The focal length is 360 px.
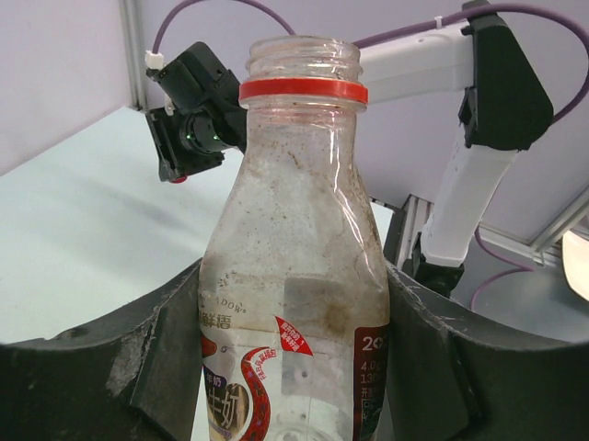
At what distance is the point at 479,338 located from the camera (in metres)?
0.067

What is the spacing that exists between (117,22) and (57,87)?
20.7 cm

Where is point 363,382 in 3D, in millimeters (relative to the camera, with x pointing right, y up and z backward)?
(20, -50, -111)

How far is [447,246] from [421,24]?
0.279 m

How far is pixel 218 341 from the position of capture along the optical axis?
0.111 metres

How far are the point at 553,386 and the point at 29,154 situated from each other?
0.874 metres

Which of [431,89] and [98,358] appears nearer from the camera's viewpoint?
[98,358]

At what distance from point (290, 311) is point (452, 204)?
388 mm

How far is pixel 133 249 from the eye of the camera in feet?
1.960

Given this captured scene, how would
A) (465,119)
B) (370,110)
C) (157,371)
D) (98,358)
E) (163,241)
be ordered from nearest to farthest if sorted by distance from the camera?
1. (98,358)
2. (157,371)
3. (465,119)
4. (163,241)
5. (370,110)

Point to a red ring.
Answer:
[304,90]

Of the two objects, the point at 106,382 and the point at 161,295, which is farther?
the point at 161,295

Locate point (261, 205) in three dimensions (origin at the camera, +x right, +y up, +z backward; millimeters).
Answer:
(-11, 6, -111)

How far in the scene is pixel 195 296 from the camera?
0.378ft

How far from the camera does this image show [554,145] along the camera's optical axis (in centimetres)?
67.3

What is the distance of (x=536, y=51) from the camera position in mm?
594

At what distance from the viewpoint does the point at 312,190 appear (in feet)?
0.364

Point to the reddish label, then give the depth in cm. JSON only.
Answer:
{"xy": [294, 339], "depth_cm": 10.8}

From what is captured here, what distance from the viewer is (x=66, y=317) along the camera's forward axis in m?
0.497
